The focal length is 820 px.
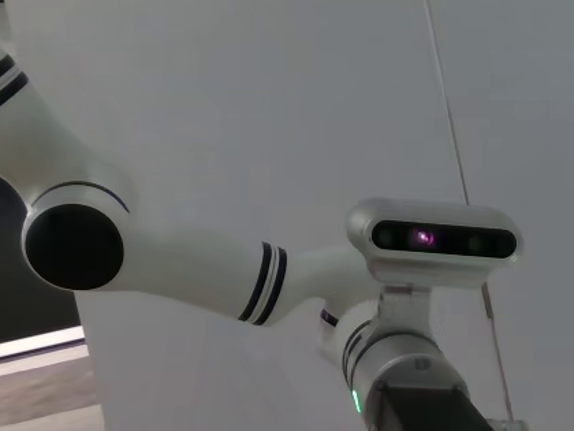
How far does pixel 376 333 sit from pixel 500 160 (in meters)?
0.35

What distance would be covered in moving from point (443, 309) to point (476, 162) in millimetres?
152

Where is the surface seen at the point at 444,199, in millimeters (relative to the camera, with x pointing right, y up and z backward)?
(158, 16, -821)

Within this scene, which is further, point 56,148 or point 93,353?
point 93,353

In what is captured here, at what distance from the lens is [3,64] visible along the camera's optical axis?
0.49 meters

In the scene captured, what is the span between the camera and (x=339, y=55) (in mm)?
819

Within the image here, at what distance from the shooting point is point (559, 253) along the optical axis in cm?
81.4

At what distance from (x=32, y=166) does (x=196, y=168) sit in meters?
0.34

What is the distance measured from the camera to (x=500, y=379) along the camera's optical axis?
0.83 m

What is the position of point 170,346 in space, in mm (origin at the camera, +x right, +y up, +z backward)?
(-119, -134, -849)

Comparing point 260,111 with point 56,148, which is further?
point 260,111

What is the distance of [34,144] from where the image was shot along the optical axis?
1.634 feet

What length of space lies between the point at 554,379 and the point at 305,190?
1.031 feet

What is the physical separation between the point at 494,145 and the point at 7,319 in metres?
5.88

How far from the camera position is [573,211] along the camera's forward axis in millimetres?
809

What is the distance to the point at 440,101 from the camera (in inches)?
32.02

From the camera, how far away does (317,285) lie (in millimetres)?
561

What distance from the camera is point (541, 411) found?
32.51 inches

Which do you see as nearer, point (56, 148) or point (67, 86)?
point (56, 148)

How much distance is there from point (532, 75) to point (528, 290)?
0.21 metres

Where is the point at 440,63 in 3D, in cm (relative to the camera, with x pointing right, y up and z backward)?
(15.1, 14.9, -81.1)
